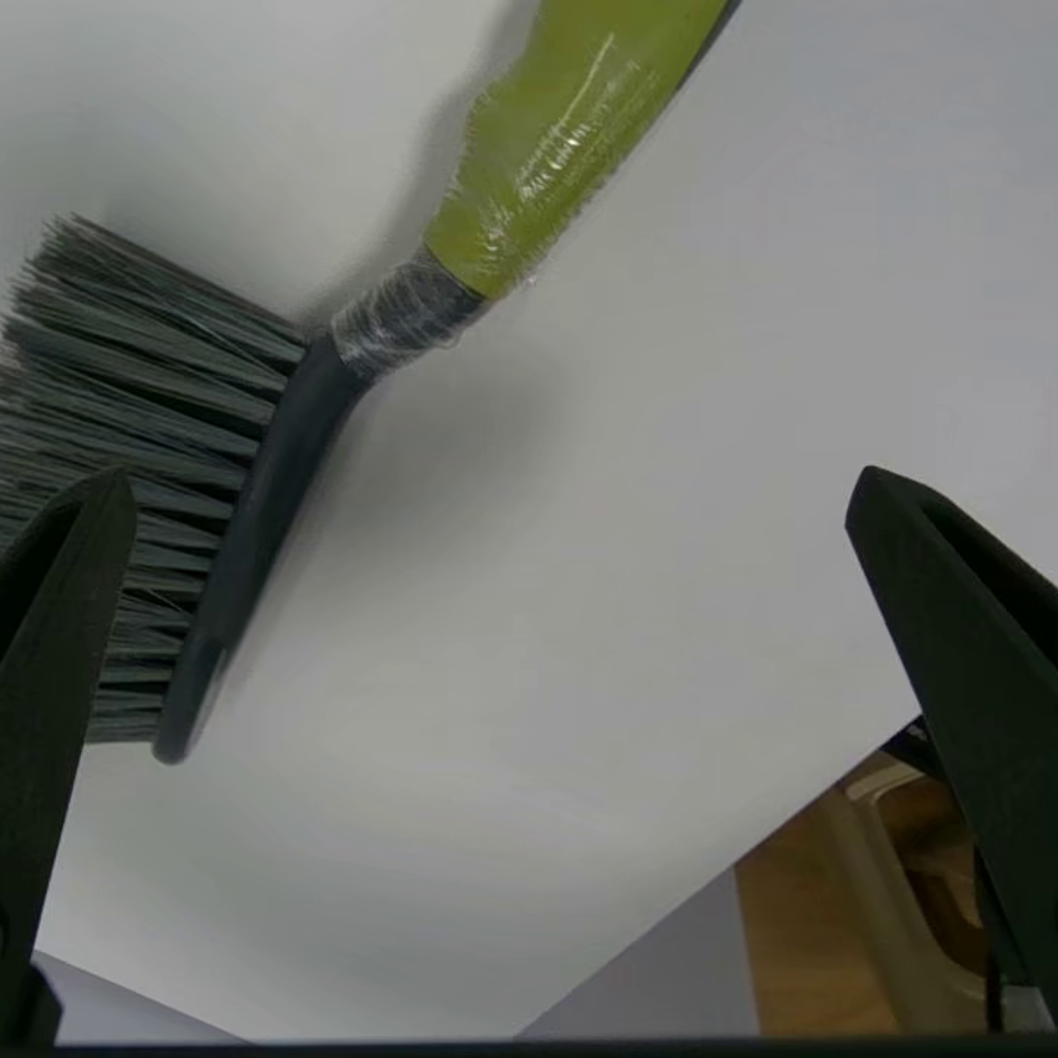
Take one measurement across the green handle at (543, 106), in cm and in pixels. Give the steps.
True size ≈ 2.6 cm
Edges: (501, 76), (619, 159)
Size in pixels = √((619 - 501)² + (159 - 76)²) = 144 px
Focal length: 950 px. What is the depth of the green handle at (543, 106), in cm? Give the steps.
Depth = focal length · true size / size in pixels = 950 · 2.6 / 144 = 17.2 cm
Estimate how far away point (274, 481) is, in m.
0.198
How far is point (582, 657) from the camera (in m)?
0.261
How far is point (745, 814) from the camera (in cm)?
28.3
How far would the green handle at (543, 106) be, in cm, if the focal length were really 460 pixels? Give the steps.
Depth = focal length · true size / size in pixels = 460 · 2.6 / 144 = 8.3 cm
